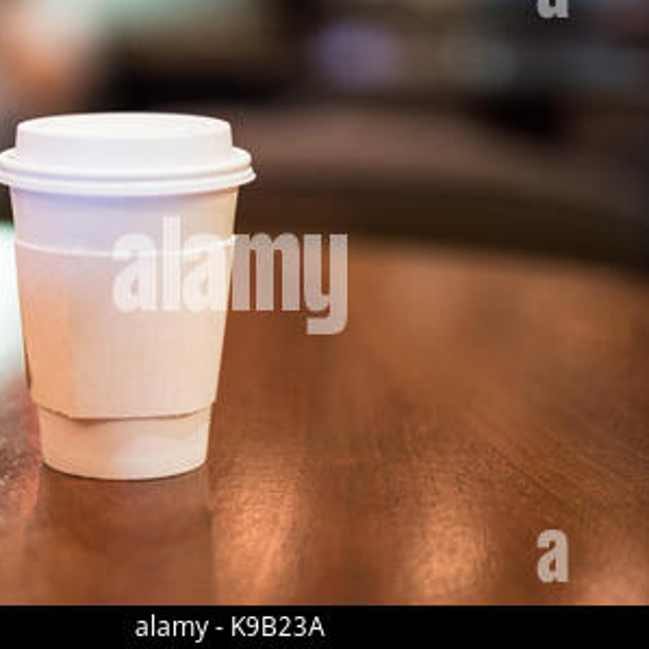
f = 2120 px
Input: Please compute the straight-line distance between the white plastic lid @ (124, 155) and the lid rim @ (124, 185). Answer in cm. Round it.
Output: 1 cm
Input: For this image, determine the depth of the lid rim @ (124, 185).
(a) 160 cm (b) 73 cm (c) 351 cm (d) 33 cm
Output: (b)
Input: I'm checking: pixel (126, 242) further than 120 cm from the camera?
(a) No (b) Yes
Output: (a)
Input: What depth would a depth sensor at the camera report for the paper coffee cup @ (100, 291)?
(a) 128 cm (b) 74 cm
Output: (b)
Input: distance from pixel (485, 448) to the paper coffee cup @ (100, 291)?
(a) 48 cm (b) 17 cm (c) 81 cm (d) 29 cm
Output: (b)
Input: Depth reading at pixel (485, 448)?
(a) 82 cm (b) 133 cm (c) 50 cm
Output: (a)
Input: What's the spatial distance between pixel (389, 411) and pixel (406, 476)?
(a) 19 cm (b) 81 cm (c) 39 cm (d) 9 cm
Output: (d)
